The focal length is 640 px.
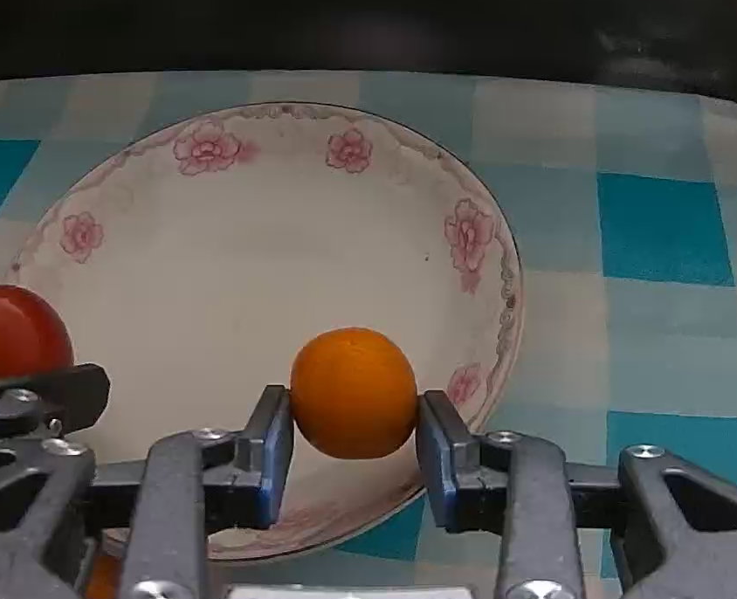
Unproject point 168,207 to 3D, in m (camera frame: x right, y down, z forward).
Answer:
(-0.082, -0.038, 0.259)

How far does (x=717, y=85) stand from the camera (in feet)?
0.905

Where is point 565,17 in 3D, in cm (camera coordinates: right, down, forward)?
(9.0, -12.6, 26.4)

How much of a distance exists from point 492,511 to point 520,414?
11.5 centimetres

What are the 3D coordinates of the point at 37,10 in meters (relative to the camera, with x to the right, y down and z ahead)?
(-0.182, -0.158, 0.300)

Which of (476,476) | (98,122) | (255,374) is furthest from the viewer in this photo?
(98,122)

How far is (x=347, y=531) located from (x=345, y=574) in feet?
0.118

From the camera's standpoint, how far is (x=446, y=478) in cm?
10.2

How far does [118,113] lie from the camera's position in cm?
31.8

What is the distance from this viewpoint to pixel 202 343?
0.228 meters

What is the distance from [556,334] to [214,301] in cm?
12.5

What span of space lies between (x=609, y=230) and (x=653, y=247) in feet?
0.064

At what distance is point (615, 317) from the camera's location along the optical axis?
0.228m

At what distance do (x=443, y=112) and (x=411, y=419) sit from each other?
0.193 m

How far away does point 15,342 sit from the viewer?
16.3 centimetres

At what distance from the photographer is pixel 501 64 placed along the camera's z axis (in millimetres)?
292

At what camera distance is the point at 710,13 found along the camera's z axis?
0.803 ft

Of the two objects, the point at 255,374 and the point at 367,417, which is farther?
the point at 255,374

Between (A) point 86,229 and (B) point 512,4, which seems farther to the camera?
(B) point 512,4

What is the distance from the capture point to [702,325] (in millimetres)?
221

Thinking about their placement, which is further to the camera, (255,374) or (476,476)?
(255,374)

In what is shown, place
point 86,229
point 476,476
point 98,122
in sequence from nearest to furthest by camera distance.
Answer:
point 476,476 < point 86,229 < point 98,122

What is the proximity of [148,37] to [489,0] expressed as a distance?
177 mm
